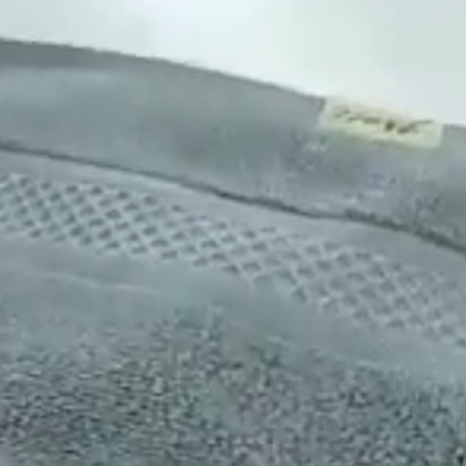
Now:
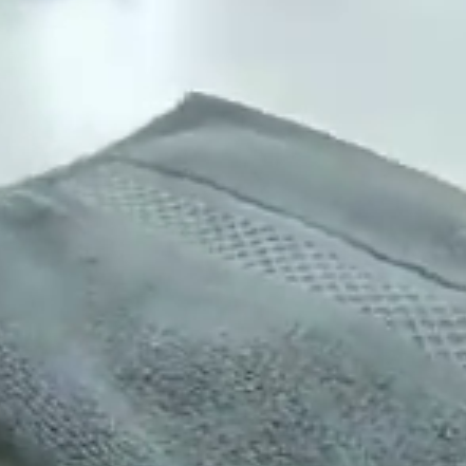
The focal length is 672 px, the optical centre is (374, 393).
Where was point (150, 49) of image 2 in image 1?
out of view
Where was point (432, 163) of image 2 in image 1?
out of view
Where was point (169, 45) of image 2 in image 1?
out of view
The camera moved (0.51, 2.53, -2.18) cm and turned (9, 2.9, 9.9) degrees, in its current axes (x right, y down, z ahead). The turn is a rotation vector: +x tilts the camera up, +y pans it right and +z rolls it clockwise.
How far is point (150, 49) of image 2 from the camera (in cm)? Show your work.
Match in image 1: out of view, so can't triangulate
Estimated depth: about 33.8 cm
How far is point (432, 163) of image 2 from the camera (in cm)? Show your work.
Match in image 1: out of view, so can't triangulate
Estimated depth: about 26.8 cm
